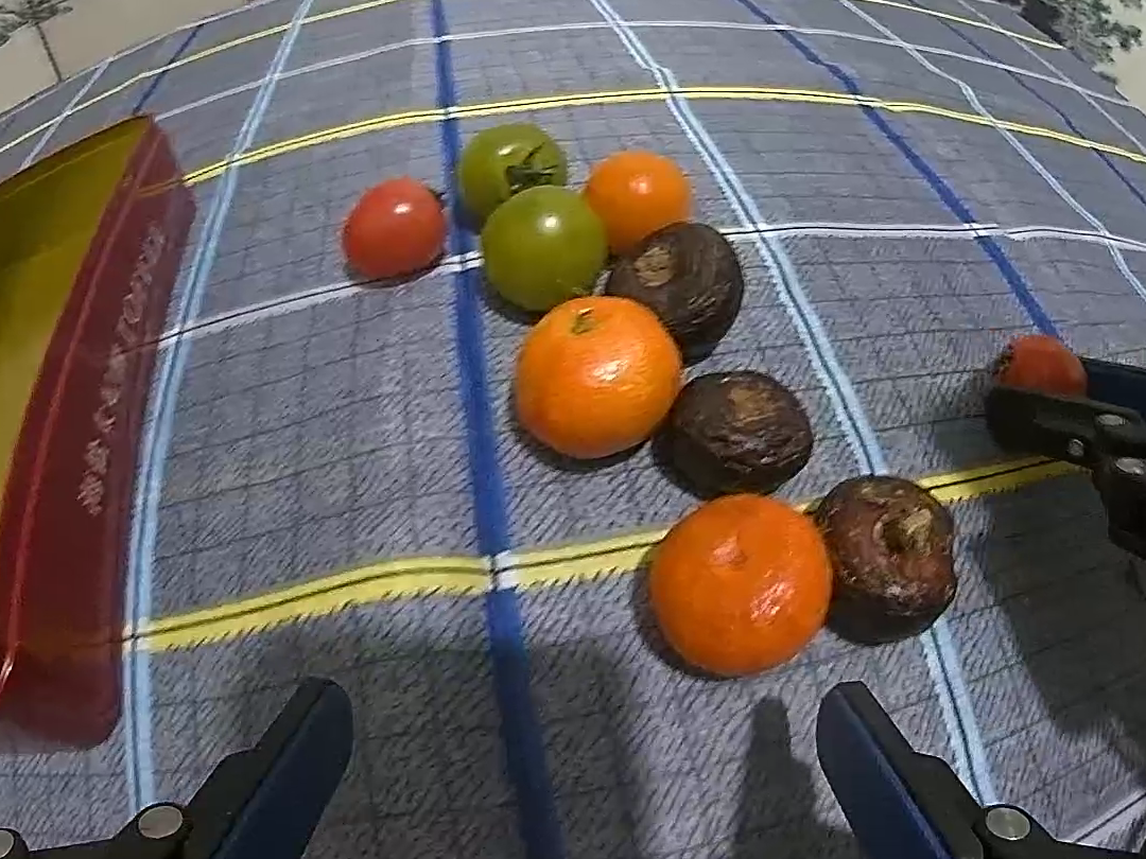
<question>If a function returns true when its first argument is nearer the camera, does `check(the tangerine at x=742, y=575, the red tomato at x=395, y=230)` return true?</question>
<answer>yes</answer>
<question>To bring the red tomato at x=395, y=230 into the middle of the view after focusing on the tangerine at x=742, y=575, should I tell the operator to pan right or left?</question>
<answer>left</answer>
<question>Is the red tomato at x=395, y=230 the wrong answer to 'which is more to the right in this image, the red tomato at x=395, y=230 or the tangerine at x=742, y=575?'</question>
<answer>yes</answer>
<question>Pushing the brown fruit at x=884, y=527 rightward: does that bring it nearer the image centre?</question>
<answer>no</answer>
<question>If the true camera distance of the red tomato at x=395, y=230 were mistakenly recorded as the distance of the tangerine at x=742, y=575, would the recorded value for the tangerine at x=742, y=575 be too low or too high?</question>
<answer>too high</answer>
